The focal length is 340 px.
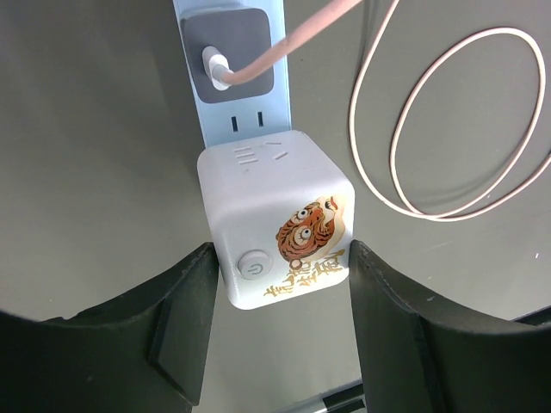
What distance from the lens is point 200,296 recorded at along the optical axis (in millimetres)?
114

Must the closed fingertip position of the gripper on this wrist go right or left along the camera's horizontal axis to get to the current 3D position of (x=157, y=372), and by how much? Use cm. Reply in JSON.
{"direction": "left", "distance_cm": 3.0}

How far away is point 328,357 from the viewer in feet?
1.153

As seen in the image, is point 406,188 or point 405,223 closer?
point 406,188

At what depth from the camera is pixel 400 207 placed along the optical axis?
26.1 centimetres

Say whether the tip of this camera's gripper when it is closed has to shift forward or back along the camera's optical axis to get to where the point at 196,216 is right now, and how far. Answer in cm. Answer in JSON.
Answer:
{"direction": "forward", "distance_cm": 6.2}

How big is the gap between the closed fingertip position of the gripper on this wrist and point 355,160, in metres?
0.100

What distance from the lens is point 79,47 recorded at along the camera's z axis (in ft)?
0.481

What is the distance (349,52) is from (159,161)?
12.0cm

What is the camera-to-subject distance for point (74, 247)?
19.8cm

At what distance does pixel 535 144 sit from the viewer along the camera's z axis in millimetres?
267

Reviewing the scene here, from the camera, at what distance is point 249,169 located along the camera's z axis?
0.133m

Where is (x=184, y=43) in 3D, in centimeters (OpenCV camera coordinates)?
(-3.0, -5.2, 10.7)

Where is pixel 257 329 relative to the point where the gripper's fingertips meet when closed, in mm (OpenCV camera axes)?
(-20, 88, 142)

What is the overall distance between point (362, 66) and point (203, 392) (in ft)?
1.024

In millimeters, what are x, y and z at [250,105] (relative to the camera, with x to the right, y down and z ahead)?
(-13, -47, 156)

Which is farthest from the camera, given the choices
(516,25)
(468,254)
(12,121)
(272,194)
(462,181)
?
(468,254)

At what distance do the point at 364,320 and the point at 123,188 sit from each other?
0.481ft

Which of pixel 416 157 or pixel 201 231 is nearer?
pixel 201 231

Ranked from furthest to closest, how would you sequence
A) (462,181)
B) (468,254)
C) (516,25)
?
1. (468,254)
2. (462,181)
3. (516,25)

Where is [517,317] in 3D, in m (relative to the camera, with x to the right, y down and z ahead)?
(0.315, 0.147, 0.440)

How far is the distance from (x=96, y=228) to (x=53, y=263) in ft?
0.117

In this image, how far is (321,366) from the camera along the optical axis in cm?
35.9

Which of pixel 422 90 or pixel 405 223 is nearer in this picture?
pixel 422 90

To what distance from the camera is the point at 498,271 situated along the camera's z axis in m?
0.360

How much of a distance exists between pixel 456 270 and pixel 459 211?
0.269ft
